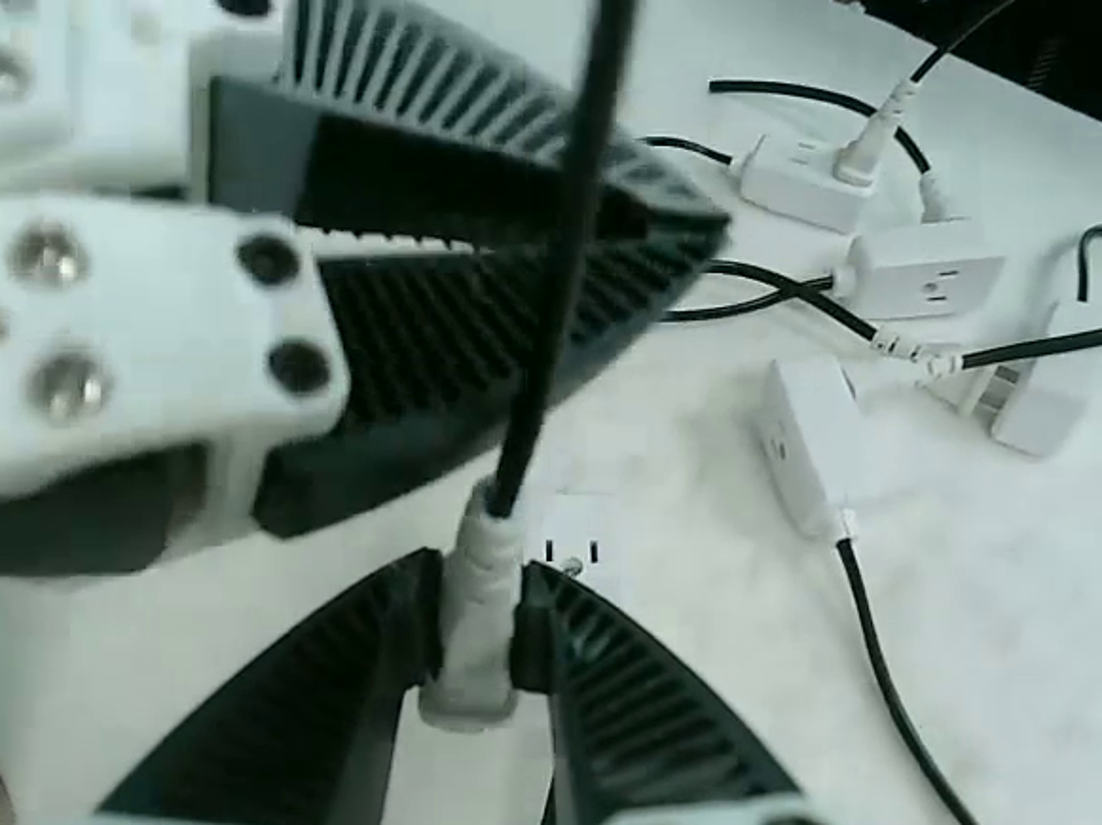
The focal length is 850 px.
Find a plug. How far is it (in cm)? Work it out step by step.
Location: (918, 270)
Edges: (914, 226), (922, 316)
Size in the image = √((922 − 914)² + (316 − 226)²) = 90 px
True size ≈ 3.2 cm
Distance from the camera = focal length × true size / size in the image = 850 × 3.2 / 90 = 30.2 cm
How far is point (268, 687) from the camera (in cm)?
9.9
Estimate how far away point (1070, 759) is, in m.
0.22
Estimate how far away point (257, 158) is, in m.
0.09
